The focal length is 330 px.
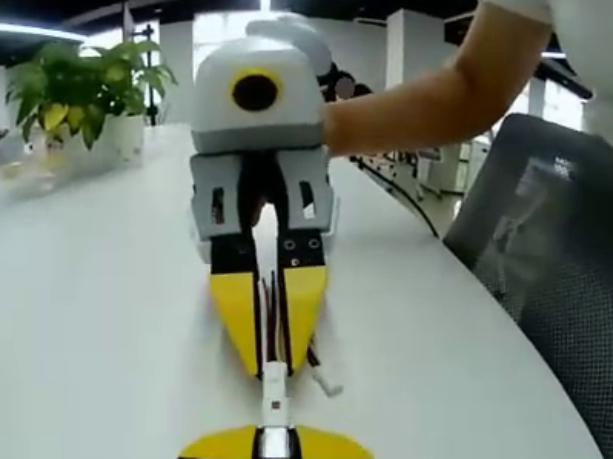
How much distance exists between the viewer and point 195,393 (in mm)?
139

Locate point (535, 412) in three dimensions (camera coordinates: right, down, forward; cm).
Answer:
(13.5, 9.6, 12.9)

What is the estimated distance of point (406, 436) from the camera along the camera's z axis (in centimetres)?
12.3

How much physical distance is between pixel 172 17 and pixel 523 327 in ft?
19.132

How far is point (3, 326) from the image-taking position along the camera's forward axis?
0.156m

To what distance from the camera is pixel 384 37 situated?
176.85 inches

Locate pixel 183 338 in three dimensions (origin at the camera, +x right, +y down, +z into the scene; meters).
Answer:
(-0.073, 0.064, 0.175)

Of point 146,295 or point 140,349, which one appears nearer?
point 140,349

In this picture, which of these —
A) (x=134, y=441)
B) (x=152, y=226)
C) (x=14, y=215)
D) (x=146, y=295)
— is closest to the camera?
(x=134, y=441)

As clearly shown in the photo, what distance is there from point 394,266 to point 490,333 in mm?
105

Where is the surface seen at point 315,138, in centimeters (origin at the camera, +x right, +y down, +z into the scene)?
(0.6, -5.4, 18.9)

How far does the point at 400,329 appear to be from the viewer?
19.7 centimetres

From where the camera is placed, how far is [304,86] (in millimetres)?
161

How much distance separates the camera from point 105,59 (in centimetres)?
49.2

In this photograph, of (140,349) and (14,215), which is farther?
(14,215)

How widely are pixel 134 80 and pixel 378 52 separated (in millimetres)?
5025

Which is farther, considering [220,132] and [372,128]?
[372,128]

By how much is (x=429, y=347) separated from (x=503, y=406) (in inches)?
2.41

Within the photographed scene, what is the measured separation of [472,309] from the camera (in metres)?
0.221

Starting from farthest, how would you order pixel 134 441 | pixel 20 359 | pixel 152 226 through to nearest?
pixel 152 226
pixel 20 359
pixel 134 441

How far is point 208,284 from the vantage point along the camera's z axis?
230mm

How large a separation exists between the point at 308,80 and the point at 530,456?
225mm

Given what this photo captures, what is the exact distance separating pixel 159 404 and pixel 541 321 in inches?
10.34
